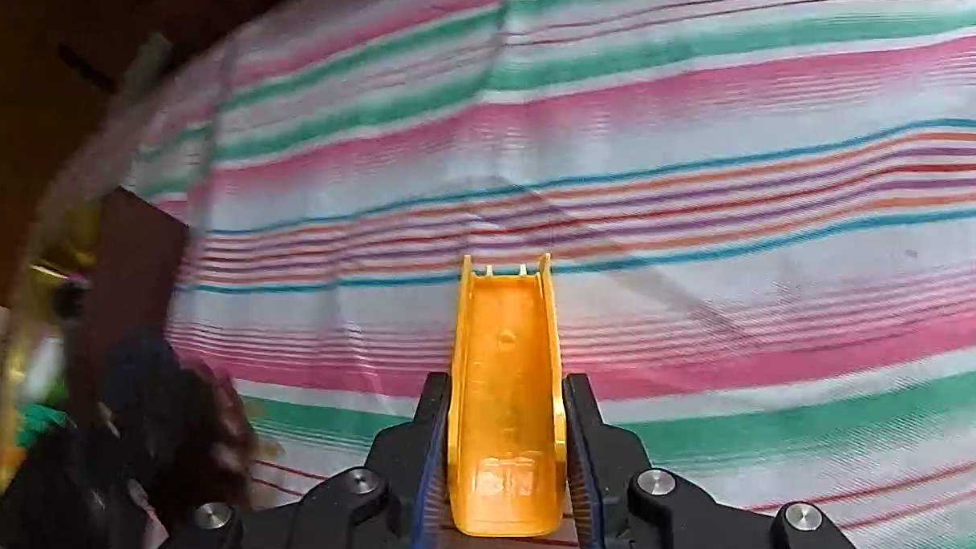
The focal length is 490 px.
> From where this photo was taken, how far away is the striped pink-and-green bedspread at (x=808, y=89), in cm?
Close to 14 cm.
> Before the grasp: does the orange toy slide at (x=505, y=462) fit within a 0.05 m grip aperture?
yes
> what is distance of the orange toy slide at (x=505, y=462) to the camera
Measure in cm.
It's about 11 cm away.
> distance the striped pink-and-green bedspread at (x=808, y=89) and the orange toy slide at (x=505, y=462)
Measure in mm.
Approximately 148 mm.
